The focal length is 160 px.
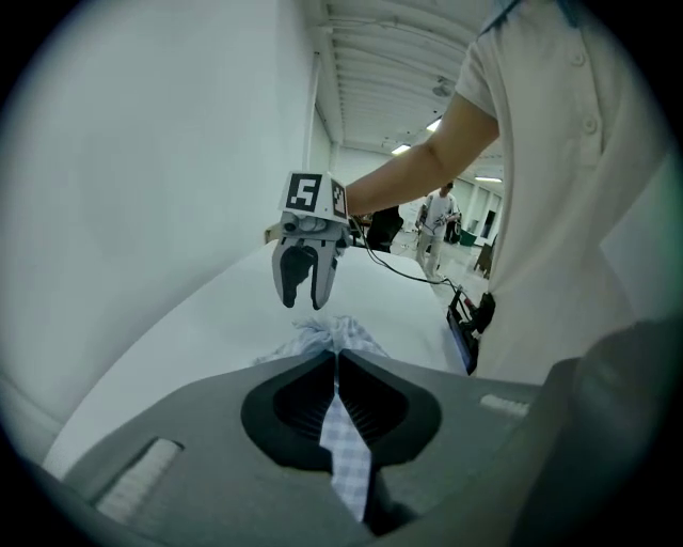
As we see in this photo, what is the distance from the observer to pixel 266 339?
251 mm

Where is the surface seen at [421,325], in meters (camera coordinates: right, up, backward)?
(0.177, -0.114, -0.310)

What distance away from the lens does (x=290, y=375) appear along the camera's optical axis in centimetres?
6.8

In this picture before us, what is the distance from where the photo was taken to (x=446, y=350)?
0.253m

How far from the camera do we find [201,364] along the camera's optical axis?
184mm

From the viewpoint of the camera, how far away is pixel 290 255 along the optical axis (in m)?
0.252

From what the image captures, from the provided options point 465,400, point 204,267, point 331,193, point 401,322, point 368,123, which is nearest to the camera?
point 465,400

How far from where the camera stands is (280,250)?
0.832 ft

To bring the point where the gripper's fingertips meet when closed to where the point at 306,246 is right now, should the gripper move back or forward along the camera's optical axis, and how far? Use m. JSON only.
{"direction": "forward", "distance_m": 0.132}

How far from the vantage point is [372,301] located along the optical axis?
36.6 centimetres

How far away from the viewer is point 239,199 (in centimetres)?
60.5

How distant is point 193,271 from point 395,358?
0.590 meters

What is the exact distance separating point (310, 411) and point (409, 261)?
610 mm

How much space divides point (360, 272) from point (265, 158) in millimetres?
820

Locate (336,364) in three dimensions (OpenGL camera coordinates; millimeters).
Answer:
(-1, -64, -101)

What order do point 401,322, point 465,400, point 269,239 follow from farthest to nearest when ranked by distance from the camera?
point 269,239, point 401,322, point 465,400

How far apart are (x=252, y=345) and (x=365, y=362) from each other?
0.228 m

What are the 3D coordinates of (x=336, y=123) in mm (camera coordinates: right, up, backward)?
(-20, 3286, -2831)

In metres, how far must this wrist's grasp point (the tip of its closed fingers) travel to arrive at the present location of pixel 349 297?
0.263

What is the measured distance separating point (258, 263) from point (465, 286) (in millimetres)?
3490

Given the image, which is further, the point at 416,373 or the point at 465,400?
the point at 416,373

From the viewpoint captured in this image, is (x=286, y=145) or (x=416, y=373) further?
(x=286, y=145)

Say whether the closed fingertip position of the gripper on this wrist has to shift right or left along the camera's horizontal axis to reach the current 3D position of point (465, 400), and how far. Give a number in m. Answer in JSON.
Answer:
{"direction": "right", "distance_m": 0.040}

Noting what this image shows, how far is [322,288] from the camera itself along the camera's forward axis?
220 mm

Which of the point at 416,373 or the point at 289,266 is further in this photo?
the point at 289,266

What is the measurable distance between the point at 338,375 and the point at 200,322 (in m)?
0.311

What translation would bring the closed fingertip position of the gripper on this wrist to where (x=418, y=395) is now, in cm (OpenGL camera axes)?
(2.3, 0.6, 6.2)
